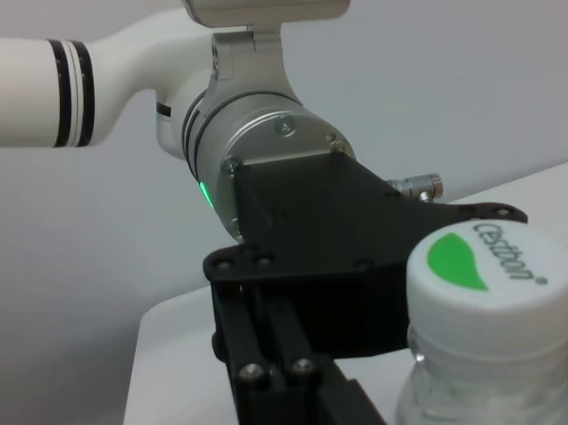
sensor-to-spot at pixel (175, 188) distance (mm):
740
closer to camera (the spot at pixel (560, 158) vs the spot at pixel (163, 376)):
spot at pixel (163, 376)
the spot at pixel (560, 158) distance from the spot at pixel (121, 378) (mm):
560
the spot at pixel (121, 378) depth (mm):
800
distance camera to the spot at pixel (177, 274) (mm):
766
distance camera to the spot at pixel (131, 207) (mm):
741
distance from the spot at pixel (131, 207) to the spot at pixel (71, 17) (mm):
199
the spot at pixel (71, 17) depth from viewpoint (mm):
682
